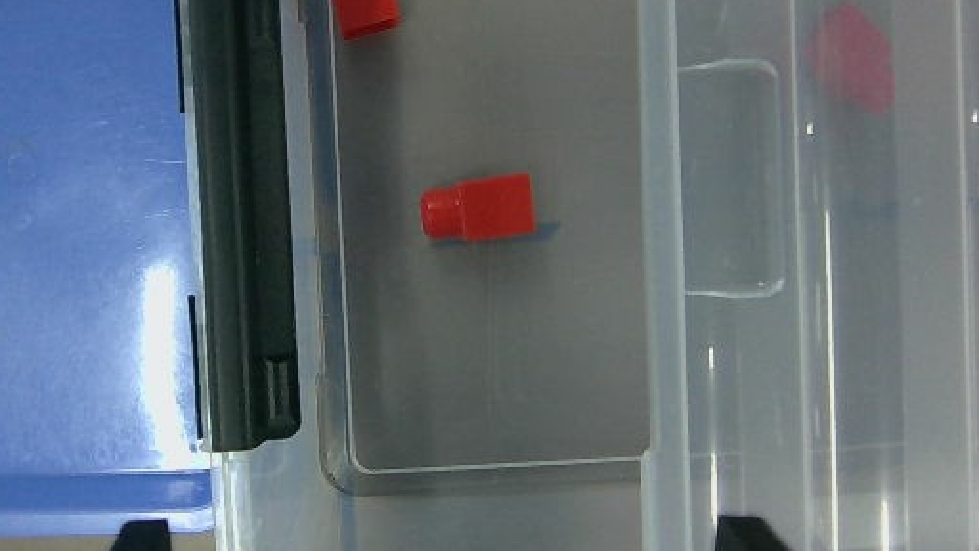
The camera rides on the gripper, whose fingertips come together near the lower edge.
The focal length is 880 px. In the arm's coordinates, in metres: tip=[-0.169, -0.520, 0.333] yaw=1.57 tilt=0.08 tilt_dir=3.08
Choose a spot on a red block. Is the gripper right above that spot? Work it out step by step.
Red block: at (478, 209)
Spot straight below the gripper: (400, 298)
Error right in the picture ≈ 0.041 m
Error up in the picture ≈ 0.050 m
Picture right, in the arm's axes = (cos(yaw), sin(yaw)) = (cos(1.57), sin(1.57)) = (0.001, 1.000)
Picture up, in the arm's axes = (-sin(yaw), cos(yaw)) = (-1.000, 0.001)
Move = error right * picture right + error up * picture up = 0.041 * (0.001, 1.000) + 0.050 * (-1.000, 0.001) = (-0.050, 0.041) m
Target = tip + move = (-0.169, -0.520) + (-0.050, 0.041) = (-0.219, -0.479) m
Distance to move = sqrt((-0.050)^2 + 0.041^2) = 0.065 m
Lined up (within 0.02 m)? 0.065 >= 0.02, so no
